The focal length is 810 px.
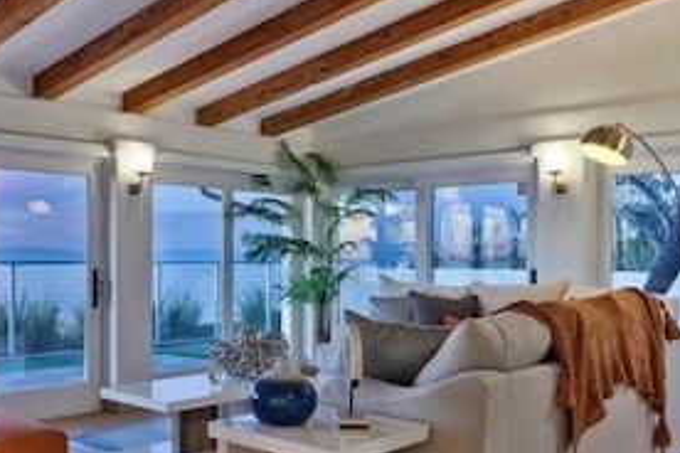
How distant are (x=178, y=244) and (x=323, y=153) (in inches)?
70.5

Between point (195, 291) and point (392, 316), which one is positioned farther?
point (195, 291)

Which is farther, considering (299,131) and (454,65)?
(299,131)

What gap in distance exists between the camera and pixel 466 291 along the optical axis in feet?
16.8

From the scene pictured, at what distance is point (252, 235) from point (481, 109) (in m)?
2.14

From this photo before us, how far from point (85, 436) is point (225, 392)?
137cm

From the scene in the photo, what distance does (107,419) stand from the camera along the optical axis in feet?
17.5

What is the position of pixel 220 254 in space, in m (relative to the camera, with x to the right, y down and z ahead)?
(-1.03, 0.24, 6.77)

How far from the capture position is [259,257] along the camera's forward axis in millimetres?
6993

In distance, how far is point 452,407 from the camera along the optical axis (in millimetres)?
2814

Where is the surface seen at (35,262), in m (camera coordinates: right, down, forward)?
(-2.08, 0.24, 5.27)

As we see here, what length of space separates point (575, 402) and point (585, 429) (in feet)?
0.52

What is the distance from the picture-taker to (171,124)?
20.3 feet

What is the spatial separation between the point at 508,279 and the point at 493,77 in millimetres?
1563

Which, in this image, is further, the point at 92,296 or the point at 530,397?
the point at 92,296

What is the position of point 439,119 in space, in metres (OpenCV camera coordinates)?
(0.77, -0.86, 6.78)

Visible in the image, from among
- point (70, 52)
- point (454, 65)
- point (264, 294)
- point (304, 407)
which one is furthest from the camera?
point (264, 294)

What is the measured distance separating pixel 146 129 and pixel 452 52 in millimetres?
2269

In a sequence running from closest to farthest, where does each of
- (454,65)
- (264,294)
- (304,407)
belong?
(304,407) → (454,65) → (264,294)

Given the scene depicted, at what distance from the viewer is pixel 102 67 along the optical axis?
16.0 ft

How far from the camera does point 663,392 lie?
4029mm

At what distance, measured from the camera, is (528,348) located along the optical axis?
3118 mm

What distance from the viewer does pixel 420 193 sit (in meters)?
7.02
